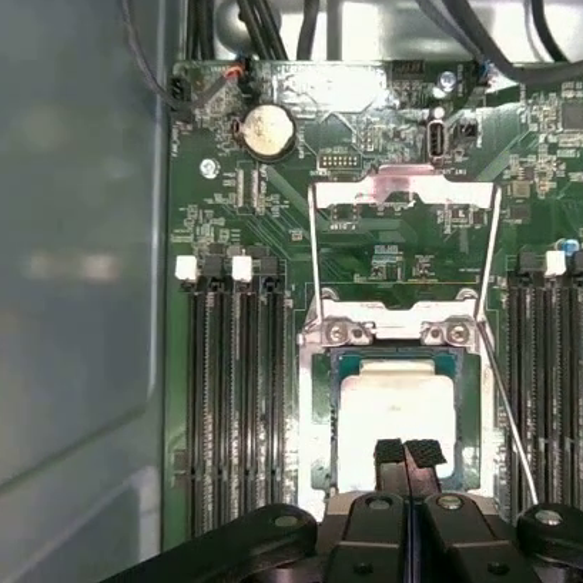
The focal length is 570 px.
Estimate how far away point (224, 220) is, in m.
0.224
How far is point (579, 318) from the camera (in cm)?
21.9
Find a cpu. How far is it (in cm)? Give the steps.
Location: (396, 411)
Edges: (337, 426), (456, 426)
Span in the image = 456 − 337 = 119 px
True span ≈ 4.5 cm
Distance from the camera = focal length × true span / span in the image = 570 × 4.5 / 119 = 21.6 cm
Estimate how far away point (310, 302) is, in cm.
22.2
